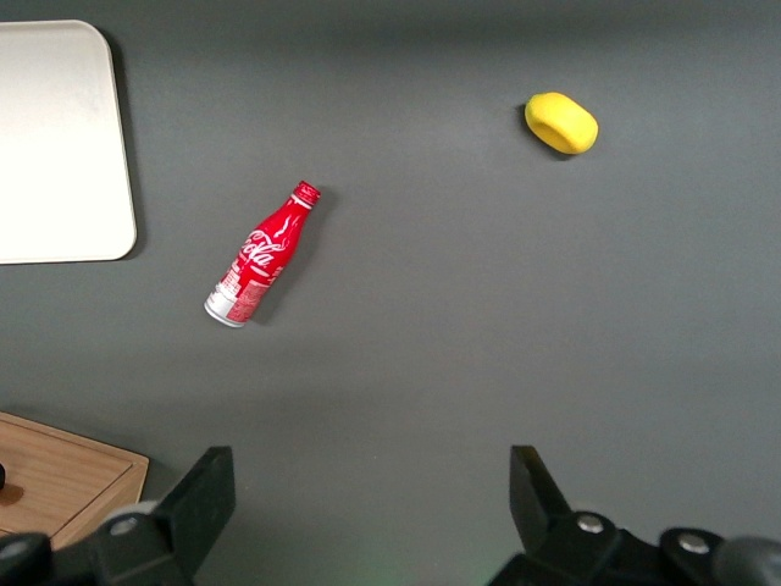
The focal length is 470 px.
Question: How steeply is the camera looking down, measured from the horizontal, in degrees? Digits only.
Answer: 80

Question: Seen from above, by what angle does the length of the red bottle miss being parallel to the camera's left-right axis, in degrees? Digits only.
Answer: 54

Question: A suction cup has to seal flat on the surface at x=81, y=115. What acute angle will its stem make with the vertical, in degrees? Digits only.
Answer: 0

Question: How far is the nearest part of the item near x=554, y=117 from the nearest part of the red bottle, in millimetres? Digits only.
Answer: 245

